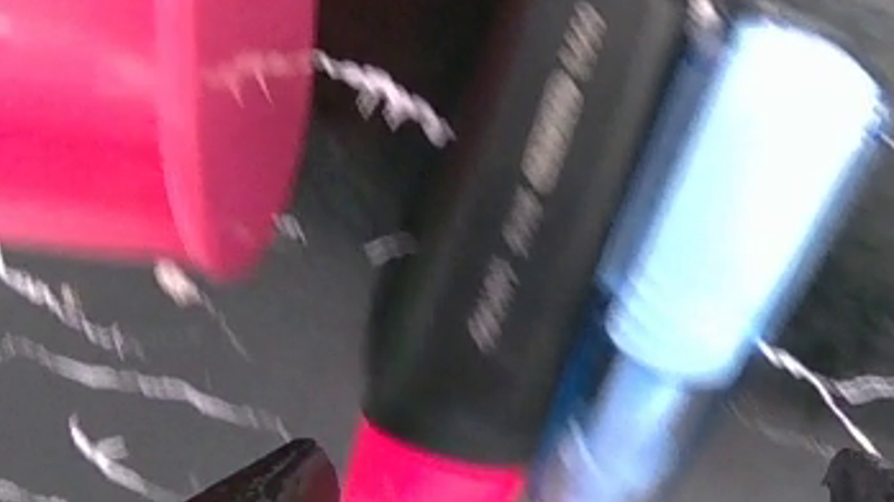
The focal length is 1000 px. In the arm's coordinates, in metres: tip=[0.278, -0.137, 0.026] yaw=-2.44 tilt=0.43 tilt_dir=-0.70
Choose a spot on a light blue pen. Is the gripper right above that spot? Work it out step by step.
Light blue pen: at (774, 124)
Spot straight below the gripper: (588, 455)
Offset right in the picture ~ 0.024 m
Offset up in the picture ~ 0.053 m
Picture right, in the arm's axes = (cos(yaw), sin(yaw)) = (cos(-2.44), sin(-2.44)) = (-0.764, -0.645)
Picture up, in the arm's axes = (-sin(yaw), cos(yaw)) = (0.645, -0.764)
Move = offset right * picture right + offset up * picture up = 0.024 * (-0.764, -0.645) + 0.053 * (0.645, -0.764) = (0.016, -0.056) m
Goal = tip + move = (0.278, -0.137) + (0.016, -0.056) = (0.294, -0.193) m
Distance to move = sqrt(0.016**2 + (-0.056)**2) = 0.058 m
Lined up (within 0.02 m)? 0.058 >= 0.02, so no
